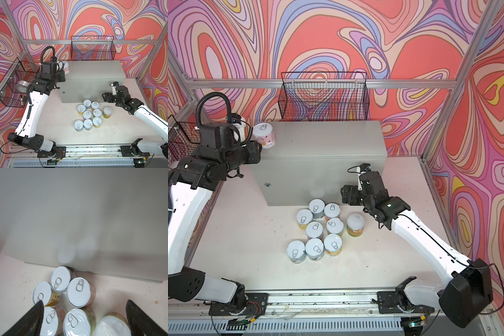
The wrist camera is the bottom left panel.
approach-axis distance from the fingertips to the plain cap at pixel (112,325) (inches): 2
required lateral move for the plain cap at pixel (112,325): right
